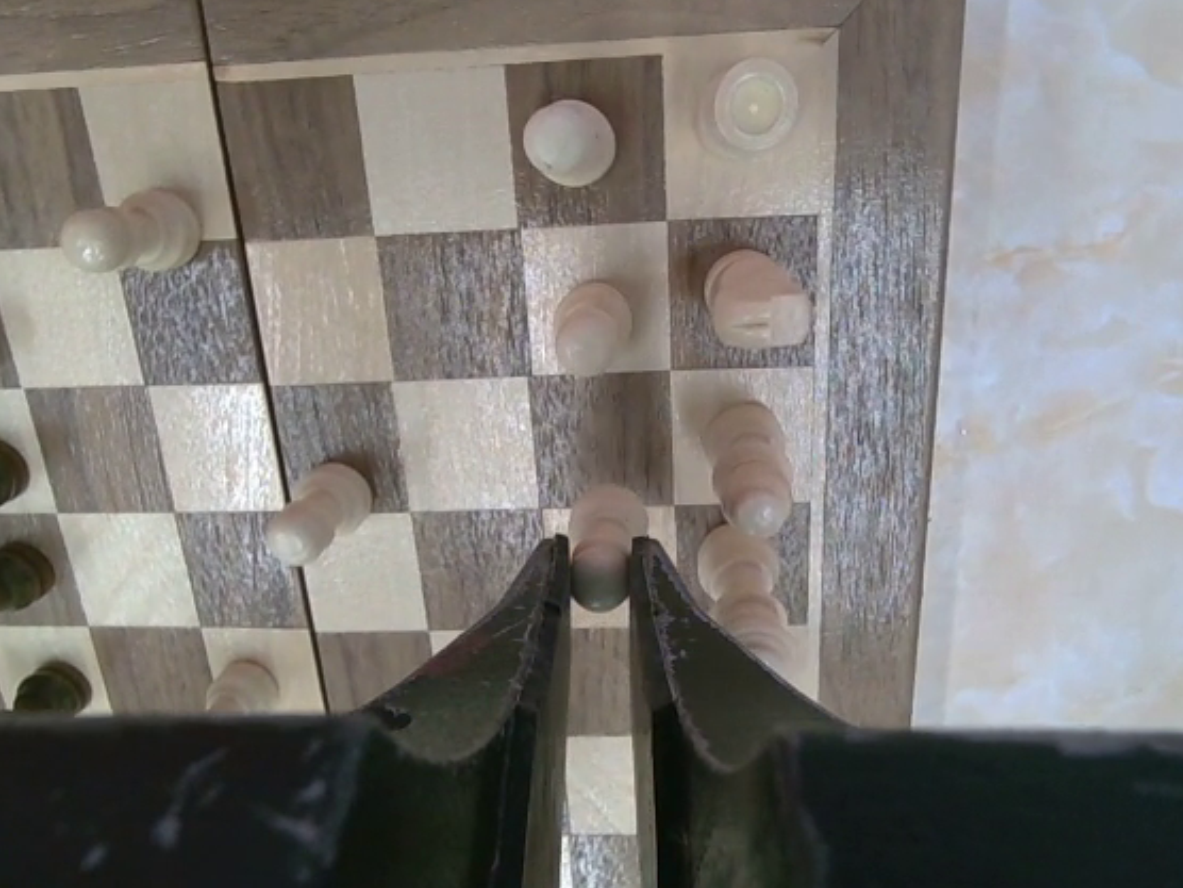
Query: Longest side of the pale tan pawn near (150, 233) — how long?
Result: 2.7 cm
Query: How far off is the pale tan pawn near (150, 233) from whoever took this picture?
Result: 15.8 cm
